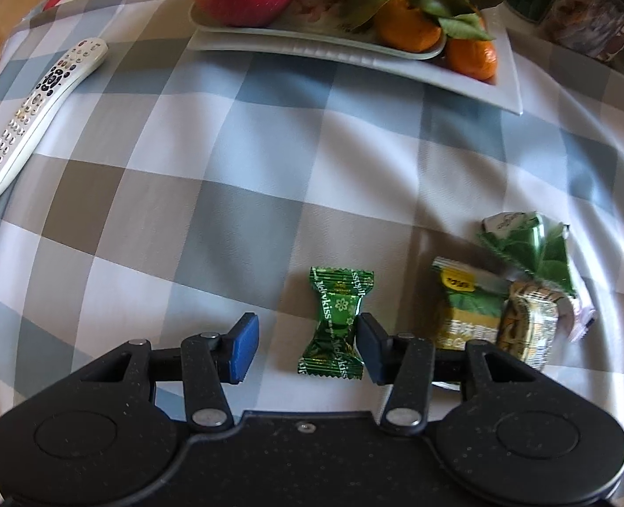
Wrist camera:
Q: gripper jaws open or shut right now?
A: Open
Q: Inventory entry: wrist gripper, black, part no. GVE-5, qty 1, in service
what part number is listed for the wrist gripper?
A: The part number listed is GVE-5.
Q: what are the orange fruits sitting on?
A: The orange fruits are on white dishware at the top of the view.
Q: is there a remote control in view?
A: Yes, there's a remote control at the left.
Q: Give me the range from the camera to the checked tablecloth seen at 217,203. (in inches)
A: 7.3
